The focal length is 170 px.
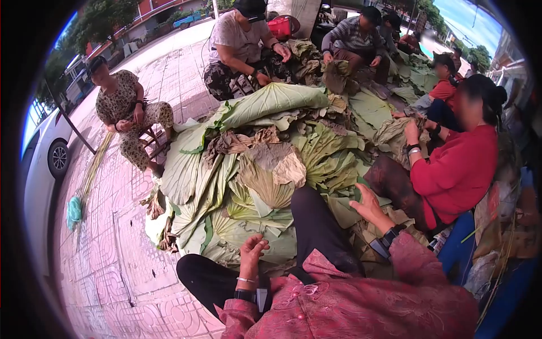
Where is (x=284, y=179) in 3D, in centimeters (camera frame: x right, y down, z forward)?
(-1.0, 1.7, 63.8)

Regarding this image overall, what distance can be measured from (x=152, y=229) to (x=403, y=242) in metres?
1.221

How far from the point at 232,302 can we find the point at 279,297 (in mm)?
120

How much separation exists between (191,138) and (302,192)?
31.84 inches

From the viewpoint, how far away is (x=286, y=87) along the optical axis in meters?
0.758

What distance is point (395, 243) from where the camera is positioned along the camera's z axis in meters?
0.352

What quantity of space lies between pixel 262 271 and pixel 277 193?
429 mm

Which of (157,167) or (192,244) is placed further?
(157,167)

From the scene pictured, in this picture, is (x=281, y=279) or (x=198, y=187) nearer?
(x=281, y=279)

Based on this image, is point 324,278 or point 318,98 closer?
point 324,278

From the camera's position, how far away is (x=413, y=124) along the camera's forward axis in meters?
0.613

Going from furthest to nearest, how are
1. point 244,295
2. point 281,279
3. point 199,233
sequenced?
1. point 199,233
2. point 281,279
3. point 244,295

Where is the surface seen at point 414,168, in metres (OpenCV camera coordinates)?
(0.513, -0.024, 0.556)

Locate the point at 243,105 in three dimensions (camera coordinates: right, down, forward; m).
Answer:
(-0.199, -0.321, 0.738)

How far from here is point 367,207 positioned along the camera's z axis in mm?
446

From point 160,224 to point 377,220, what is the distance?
3.529 ft

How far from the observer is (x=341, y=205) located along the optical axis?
24.61 inches

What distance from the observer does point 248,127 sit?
78.5cm

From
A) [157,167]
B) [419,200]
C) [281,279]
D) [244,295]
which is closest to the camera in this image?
[244,295]

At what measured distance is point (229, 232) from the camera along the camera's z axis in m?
0.708

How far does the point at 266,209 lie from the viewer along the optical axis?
2.106 ft

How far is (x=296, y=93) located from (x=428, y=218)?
2.698 ft

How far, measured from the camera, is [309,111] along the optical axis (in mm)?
772
